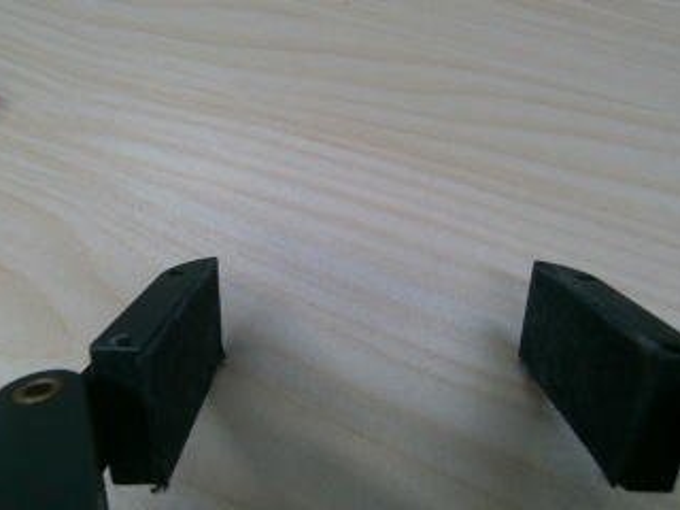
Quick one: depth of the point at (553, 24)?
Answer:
Maybe 16.8 cm.
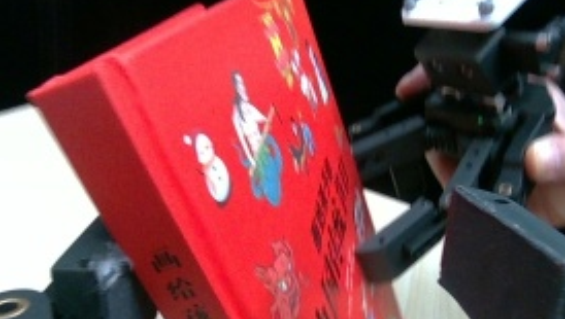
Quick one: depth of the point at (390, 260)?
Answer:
Maybe 19.2 cm.
